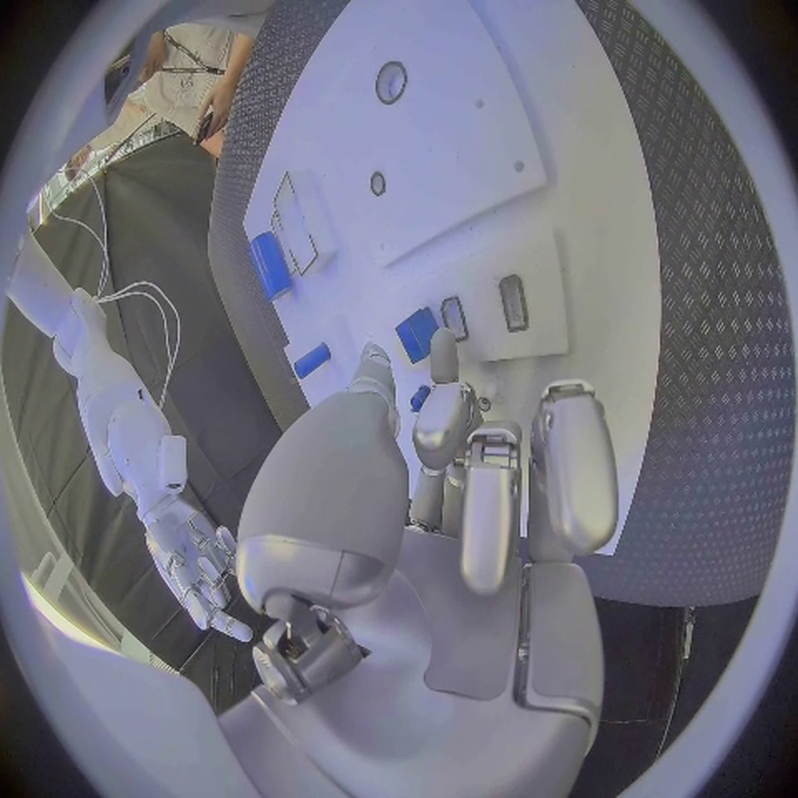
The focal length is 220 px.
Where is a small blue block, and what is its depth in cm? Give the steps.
Position in the image: (416, 333)
Opposite edges: (403, 343), (436, 327)
Size in the image = √((436 − 403)² + (343 − 327)²) = 37 px
Real size ≈ 2.2 cm
Distance = focal length × real size / size in the image = 220 × 2.2 / 37 = 13.1 cm
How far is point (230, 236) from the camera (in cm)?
29.0
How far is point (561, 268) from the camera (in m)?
0.087
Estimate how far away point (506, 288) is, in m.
0.102
